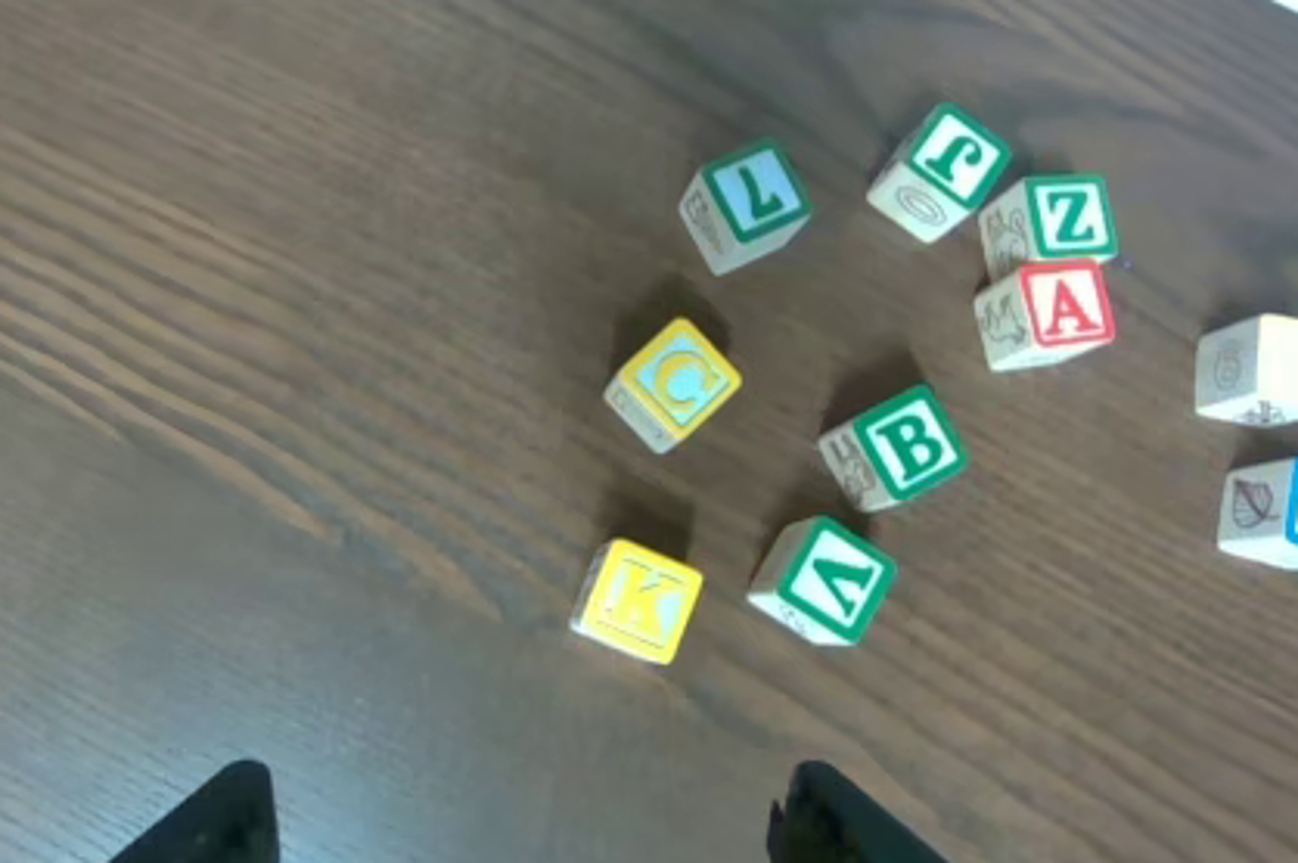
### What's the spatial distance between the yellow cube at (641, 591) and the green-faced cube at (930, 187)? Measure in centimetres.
About 17.1cm.

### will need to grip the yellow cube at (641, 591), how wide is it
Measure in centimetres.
About 3.3cm.

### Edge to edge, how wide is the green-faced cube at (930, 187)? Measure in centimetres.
About 3.3cm.

